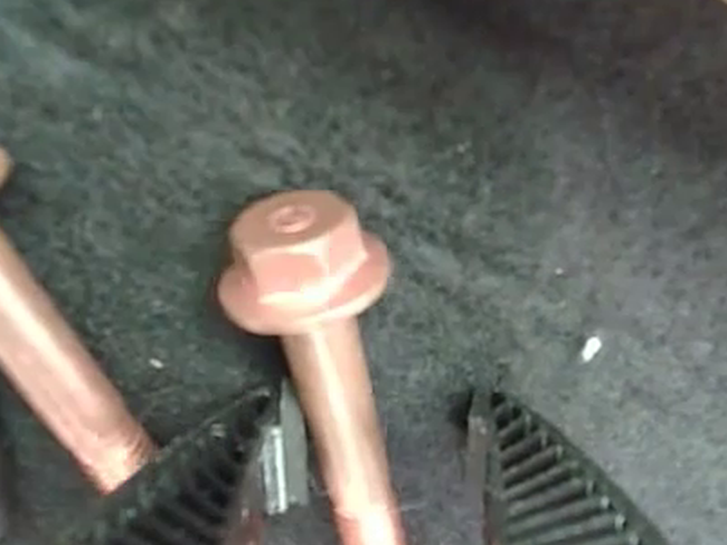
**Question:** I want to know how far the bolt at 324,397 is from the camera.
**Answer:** Approximately 4.6 inches

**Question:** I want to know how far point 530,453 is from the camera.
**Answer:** Approximately 4.1 inches

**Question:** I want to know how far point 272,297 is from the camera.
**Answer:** Approximately 4.1 inches

